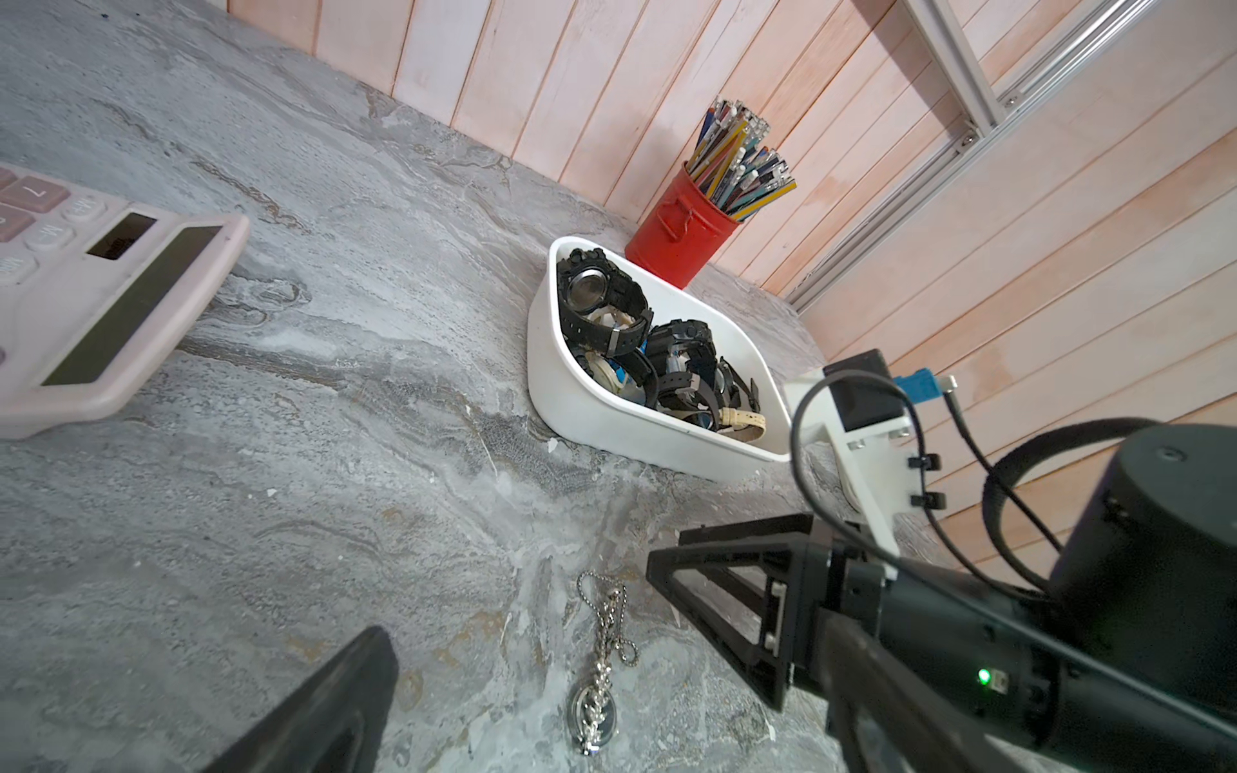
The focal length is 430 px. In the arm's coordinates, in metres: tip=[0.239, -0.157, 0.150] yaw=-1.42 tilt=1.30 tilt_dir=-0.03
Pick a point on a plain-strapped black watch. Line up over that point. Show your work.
Plain-strapped black watch: at (594, 285)
Spot straight below the gripper: (425, 740)
Offset right in the picture: about 0.034 m
Offset up in the picture: about 0.259 m
Picture right, in the arm's axes = (cos(yaw), sin(yaw)) = (cos(-1.42), sin(-1.42)) = (0.150, -0.989)
Picture up, in the arm's axes = (-sin(yaw), cos(yaw)) = (0.989, 0.150)
Move = offset right * picture right + offset up * picture up = 0.034 * (0.150, -0.989) + 0.259 * (0.989, 0.150) = (0.261, 0.005) m
Goal = tip + move = (0.239, -0.157) + (0.261, 0.005) = (0.500, -0.152) m
Distance to move = sqrt(0.261^2 + 0.005^2) = 0.261 m
Lined up before the move (within 0.02 m)? 0.261 >= 0.02, so no
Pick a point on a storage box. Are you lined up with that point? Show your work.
Storage box: at (582, 411)
Spot straight below the gripper: (425, 740)
Offset right in the picture: about 0.041 m
Offset up in the picture: about 0.158 m
Picture right, in the arm's axes = (cos(yaw), sin(yaw)) = (cos(-1.42), sin(-1.42)) = (0.150, -0.989)
Picture up, in the arm's axes = (-sin(yaw), cos(yaw)) = (0.989, 0.150)
Move = offset right * picture right + offset up * picture up = 0.041 * (0.150, -0.989) + 0.158 * (0.989, 0.150) = (0.162, -0.017) m
Goal = tip + move = (0.239, -0.157) + (0.162, -0.017) = (0.401, -0.174) m
Distance to move = sqrt(0.162^2 + (-0.017)^2) = 0.163 m
Lined up (within 0.02 m)? 0.163 >= 0.02, so no
